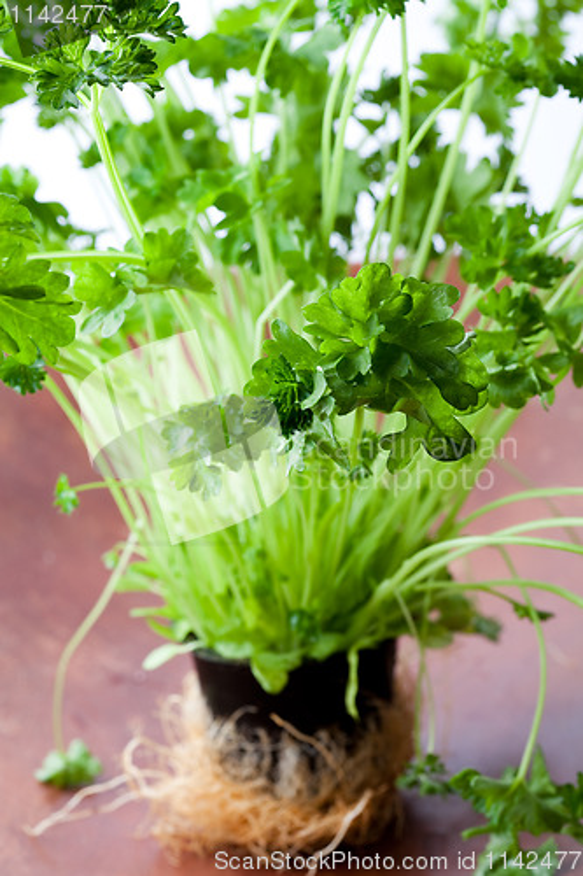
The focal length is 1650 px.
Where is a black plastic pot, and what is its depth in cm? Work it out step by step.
Pixel: (300, 691)
Endpoints: (203, 696), (393, 685)
Size in pixels = √((393 - 203)² + (696 - 685)²) = 190 px
True size ≈ 5.3 cm
Distance from the camera = focal length × true size / size in pixels = 1650 × 5.3 / 190 = 46.0 cm
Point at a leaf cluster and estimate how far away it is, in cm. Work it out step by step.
Pixel: (379, 363)
Endpoints: (265, 344), (487, 382)
Size in pixels = √((487 - 265)² + (382 - 344)²) = 225 px
True size ≈ 4.6 cm
Distance from the camera = focal length × true size / size in pixels = 1650 × 4.6 / 225 = 33.7 cm
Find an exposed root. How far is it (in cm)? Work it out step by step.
Pixel: (268, 780)
Endpoints: (128, 780), (401, 770)
Size in pixels = √((401 - 128)² + (780 - 770)²) = 273 px
True size ≈ 7.7 cm
Distance from the camera = focal length × true size / size in pixels = 1650 × 7.7 / 273 = 46.5 cm
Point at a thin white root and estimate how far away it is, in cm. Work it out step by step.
Pixel: (84, 813)
Endpoints: (25, 833), (133, 791)
Size in pixels = √((133 - 25)² + (833 - 791)²) = 116 px
True size ≈ 3.5 cm
Distance from the camera = focal length × true size / size in pixels = 1650 × 3.5 / 116 = 49.8 cm
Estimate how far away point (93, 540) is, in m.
0.639
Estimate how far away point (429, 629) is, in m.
0.474
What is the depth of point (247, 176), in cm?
42.7
